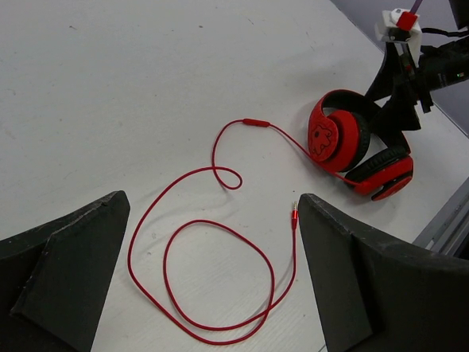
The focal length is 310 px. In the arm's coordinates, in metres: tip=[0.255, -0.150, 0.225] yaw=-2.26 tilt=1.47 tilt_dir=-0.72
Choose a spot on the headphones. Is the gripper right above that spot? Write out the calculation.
Headphones: at (339, 135)
Spot straight below the gripper: (154, 288)
Gap right in the picture ≈ 0.213 m
Gap up in the picture ≈ 0.195 m
Picture right, in the arm's axes = (cos(yaw), sin(yaw)) = (cos(-2.26), sin(-2.26)) = (-0.636, -0.772)
Picture up, in the arm's axes = (-sin(yaw), cos(yaw)) = (0.772, -0.636)
Move = gap right · picture right + gap up · picture up = 0.213 · (-0.636, -0.772) + 0.195 · (0.772, -0.636) = (0.015, -0.288) m
Target = tip + move = (0.255, -0.150) + (0.015, -0.288) = (0.270, -0.438) m
Length of the move = √(0.015² + (-0.288)²) = 0.288 m
Lined up (within 0.02 m)? 0.288 ≥ 0.02, so no
